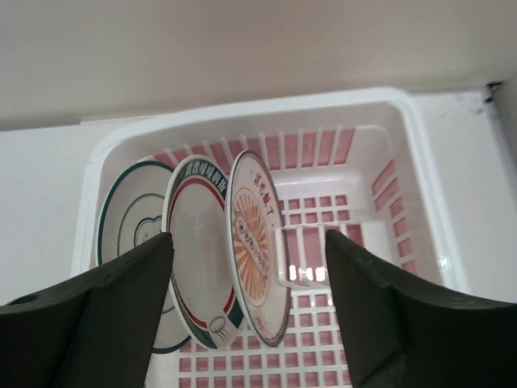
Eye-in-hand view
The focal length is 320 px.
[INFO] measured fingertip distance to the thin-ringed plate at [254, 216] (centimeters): 16.6
